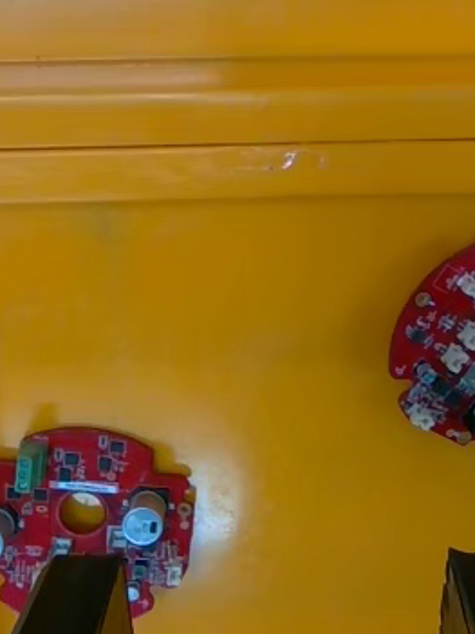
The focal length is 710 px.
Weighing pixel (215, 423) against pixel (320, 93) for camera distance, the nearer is pixel (320, 93).
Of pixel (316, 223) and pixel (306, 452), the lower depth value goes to pixel (316, 223).
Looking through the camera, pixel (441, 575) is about 32.7 centimeters away.
